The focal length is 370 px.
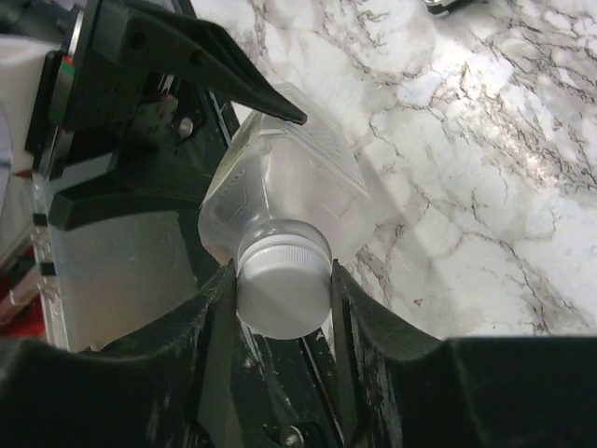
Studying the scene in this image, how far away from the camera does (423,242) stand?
339 millimetres

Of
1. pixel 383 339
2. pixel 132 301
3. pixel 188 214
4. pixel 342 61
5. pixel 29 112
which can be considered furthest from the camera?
pixel 132 301

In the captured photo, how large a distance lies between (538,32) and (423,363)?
1.204 feet

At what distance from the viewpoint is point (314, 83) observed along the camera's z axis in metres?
0.420

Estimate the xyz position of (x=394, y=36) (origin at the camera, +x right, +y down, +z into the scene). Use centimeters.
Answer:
(9.5, -19.2, 37.0)

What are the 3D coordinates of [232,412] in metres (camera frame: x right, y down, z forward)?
(-0.017, 0.045, 0.089)

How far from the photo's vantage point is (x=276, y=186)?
0.170 meters

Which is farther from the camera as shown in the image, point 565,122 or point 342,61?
point 342,61

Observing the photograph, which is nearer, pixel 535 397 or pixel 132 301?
pixel 535 397

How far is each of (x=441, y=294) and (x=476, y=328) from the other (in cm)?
3.9

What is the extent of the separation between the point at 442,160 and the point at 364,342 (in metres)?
0.294

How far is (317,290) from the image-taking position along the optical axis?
14.2cm

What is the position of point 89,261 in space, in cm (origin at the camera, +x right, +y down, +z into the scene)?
(-39.2, 6.6, 67.2)

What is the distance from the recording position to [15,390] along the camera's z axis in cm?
3.2

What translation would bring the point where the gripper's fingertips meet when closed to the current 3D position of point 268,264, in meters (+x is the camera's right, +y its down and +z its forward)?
(-0.006, -0.005, -0.011)

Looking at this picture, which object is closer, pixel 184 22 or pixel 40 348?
pixel 40 348

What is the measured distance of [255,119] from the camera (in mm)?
228

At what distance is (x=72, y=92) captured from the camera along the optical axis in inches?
5.91

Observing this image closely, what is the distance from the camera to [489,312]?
304 mm

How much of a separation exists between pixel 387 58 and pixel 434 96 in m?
0.068

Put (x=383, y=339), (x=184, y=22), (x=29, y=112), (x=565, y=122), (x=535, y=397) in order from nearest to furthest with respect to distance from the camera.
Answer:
1. (x=535, y=397)
2. (x=383, y=339)
3. (x=29, y=112)
4. (x=184, y=22)
5. (x=565, y=122)

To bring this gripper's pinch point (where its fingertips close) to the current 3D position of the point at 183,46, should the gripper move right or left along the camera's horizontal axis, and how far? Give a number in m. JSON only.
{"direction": "left", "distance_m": 0.047}

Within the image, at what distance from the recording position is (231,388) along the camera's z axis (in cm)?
8.9

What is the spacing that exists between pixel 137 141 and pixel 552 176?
0.305 m

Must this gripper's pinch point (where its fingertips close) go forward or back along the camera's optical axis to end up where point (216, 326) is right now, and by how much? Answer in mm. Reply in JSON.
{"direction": "back", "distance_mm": 62}

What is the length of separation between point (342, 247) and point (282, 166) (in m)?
0.051

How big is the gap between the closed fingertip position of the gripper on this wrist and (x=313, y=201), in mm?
42
